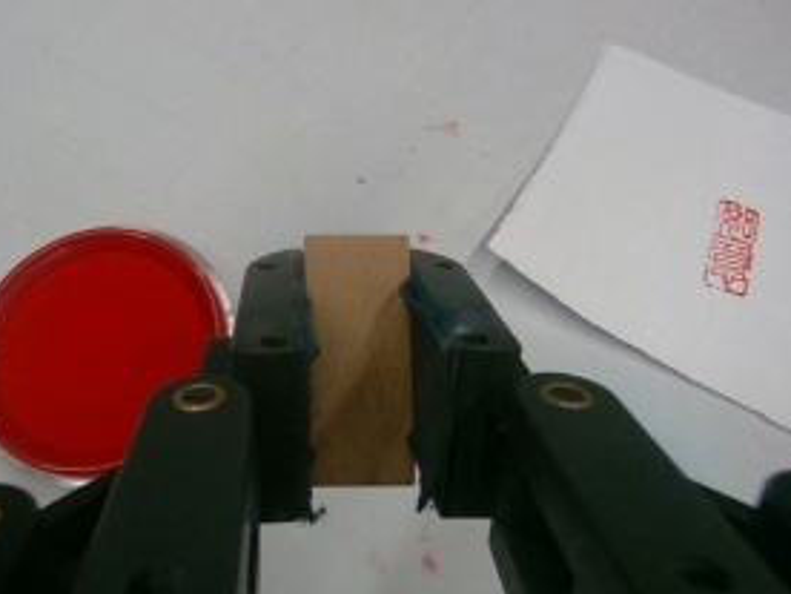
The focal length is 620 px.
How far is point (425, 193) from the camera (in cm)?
20.7
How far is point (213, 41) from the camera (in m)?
0.23
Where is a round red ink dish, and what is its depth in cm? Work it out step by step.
Position in the image: (104, 311)
Opposite edges: (0, 444), (171, 240)
Size in pixels = sqrt((171 - 0)^2 + (444 - 240)^2) = 266 px
Actual size: about 7.6 cm
Distance from the camera = focal length * actual size / size in pixels = 620 * 7.6 / 266 = 17.7 cm
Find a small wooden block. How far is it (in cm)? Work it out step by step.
Position in the image: (356, 265)
Opposite edges: (356, 235), (362, 482)
Size in pixels = sqrt((362 - 356)^2 + (482 - 235)^2) = 247 px
Actual size: about 4.1 cm
Distance from the camera = focal length * actual size / size in pixels = 620 * 4.1 / 247 = 10.3 cm
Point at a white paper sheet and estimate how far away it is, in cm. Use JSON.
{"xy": [720, 228], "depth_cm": 19.6}
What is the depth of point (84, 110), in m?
0.23
